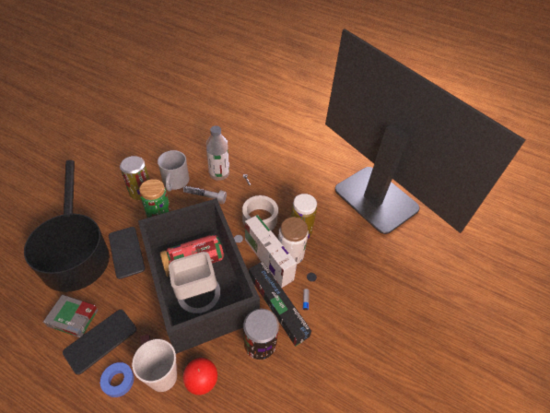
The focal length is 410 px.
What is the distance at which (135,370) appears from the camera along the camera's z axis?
0.798 m

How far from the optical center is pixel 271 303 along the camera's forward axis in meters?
0.971

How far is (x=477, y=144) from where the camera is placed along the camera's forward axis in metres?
0.859

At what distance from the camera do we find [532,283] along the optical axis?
107.8cm

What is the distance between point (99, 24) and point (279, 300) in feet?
5.056

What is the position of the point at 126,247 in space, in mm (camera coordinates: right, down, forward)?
(-389, 107, 1076)

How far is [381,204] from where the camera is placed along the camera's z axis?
3.962 ft

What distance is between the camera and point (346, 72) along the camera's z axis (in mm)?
1071

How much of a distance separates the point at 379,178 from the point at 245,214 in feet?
1.260

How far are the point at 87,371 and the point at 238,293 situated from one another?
0.362m

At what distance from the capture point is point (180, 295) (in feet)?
3.030

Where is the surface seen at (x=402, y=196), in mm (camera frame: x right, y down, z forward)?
(386, -30, 1230)

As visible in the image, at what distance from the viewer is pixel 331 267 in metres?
1.078

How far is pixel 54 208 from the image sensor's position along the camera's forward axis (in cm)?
115.2

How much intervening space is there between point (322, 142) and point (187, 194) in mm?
491

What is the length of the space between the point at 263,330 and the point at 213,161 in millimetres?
536

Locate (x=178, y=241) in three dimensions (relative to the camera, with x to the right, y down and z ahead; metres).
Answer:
(-0.260, 0.095, 1.100)

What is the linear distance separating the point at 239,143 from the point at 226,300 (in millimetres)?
563
